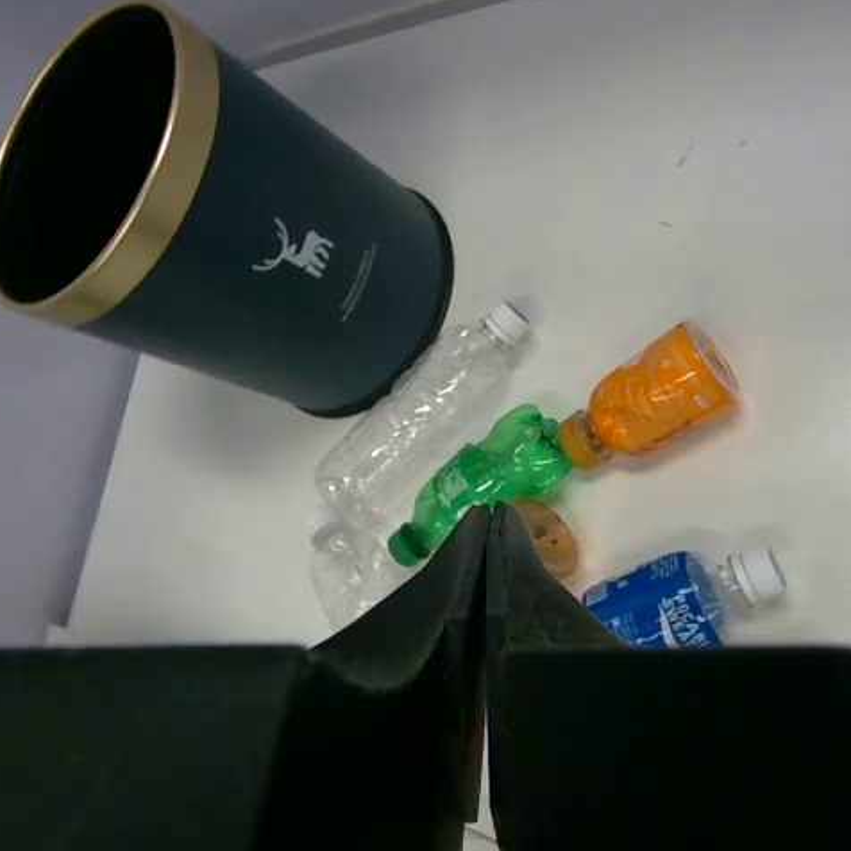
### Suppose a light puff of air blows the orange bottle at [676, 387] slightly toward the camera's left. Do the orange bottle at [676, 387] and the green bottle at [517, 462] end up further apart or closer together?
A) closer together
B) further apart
A

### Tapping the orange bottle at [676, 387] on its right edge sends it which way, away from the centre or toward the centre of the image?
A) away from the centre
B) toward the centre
B

